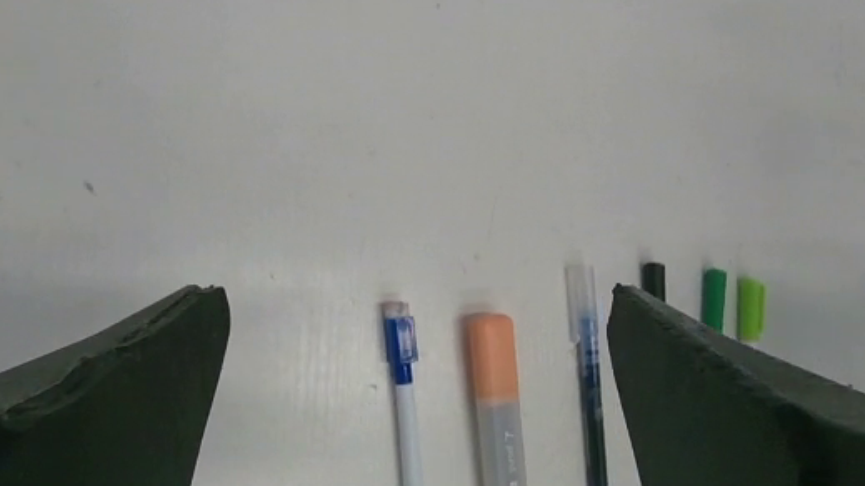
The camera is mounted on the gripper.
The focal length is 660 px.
- To drag the dark blue pen at [592, 391] toward the centre of the photo, which way should it be pulled, left or right?
= left
- If the blue cap at [404, 342] is to end up where the dark blue pen at [592, 391] is now, must it go left or right in the camera view?
= right
